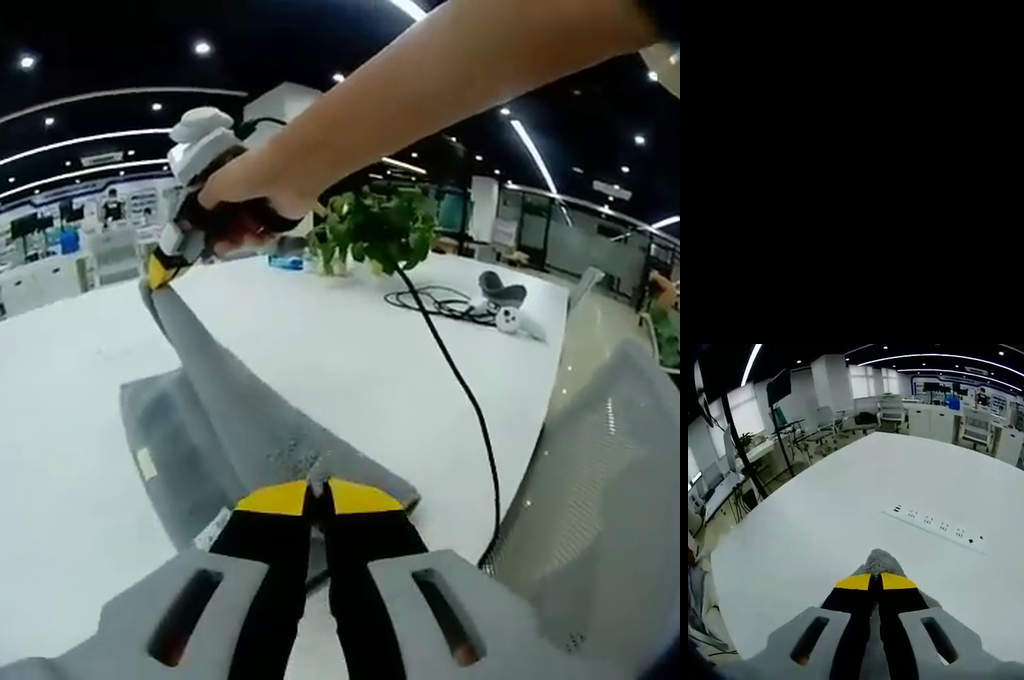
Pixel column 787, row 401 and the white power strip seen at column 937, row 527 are 4.898 m apart.
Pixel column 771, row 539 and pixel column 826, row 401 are 4.490 m apart.
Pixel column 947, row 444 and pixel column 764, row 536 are 0.913 m apart.
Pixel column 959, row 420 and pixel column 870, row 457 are 2.405 m apart.
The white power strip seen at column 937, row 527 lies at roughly 0.301 m from the camera.
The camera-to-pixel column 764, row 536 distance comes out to 0.392 m.
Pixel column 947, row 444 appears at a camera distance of 0.621 m.
